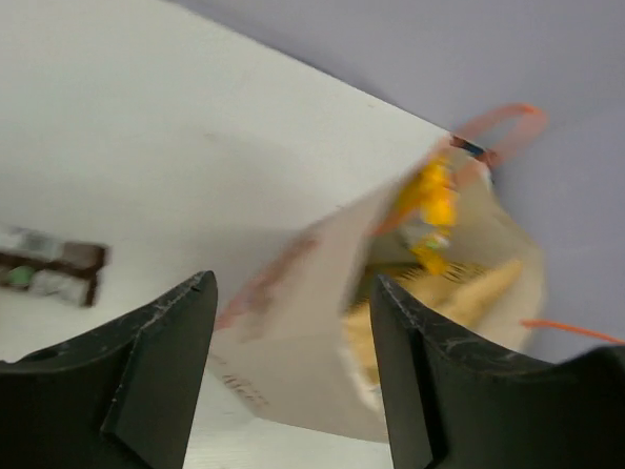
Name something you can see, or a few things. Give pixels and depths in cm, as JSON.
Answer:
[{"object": "tan crinkly bag", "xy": [472, 296], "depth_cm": 34.3}]

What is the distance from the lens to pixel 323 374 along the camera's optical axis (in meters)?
0.25

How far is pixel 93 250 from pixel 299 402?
0.24m

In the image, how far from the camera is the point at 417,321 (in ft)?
0.32

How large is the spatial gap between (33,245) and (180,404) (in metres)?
0.33

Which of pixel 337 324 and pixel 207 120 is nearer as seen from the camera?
pixel 337 324

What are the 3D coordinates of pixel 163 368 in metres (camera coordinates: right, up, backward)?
(-0.034, -0.031, -0.094)

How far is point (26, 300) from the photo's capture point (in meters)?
0.36

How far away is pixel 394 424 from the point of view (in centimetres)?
10.7

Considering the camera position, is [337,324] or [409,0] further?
[409,0]

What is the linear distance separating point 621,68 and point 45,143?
31.84 inches

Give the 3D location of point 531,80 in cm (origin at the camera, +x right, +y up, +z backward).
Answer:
(36.1, 25.4, -67.9)

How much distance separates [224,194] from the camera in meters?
0.50

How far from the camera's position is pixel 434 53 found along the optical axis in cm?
62.3

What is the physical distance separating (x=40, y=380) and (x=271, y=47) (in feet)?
2.06

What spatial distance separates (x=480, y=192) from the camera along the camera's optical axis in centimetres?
34.3

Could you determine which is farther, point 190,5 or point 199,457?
point 190,5

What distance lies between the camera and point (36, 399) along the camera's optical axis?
51 millimetres
